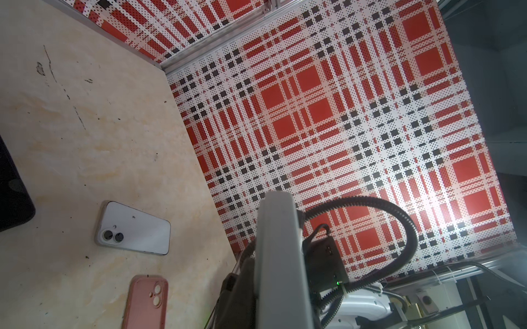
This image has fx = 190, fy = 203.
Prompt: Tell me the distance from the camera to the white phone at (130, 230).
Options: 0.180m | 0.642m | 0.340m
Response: 0.340m

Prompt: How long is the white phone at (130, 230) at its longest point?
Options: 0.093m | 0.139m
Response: 0.139m

